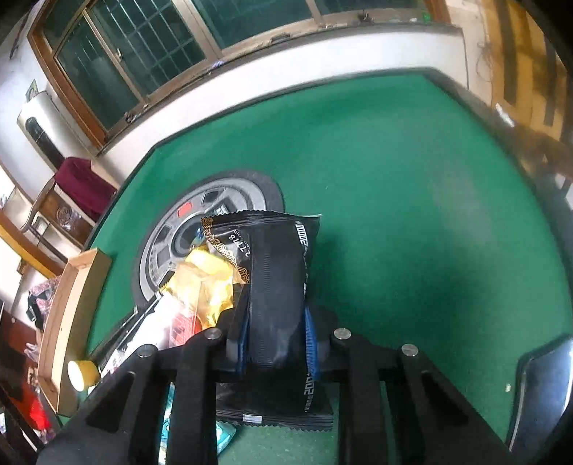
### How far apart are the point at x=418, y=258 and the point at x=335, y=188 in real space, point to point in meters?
0.110 m.

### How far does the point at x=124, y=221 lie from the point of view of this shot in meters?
0.380 m.

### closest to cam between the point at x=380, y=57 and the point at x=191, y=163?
The point at x=191, y=163.

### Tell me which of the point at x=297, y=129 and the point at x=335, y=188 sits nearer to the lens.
The point at x=335, y=188.

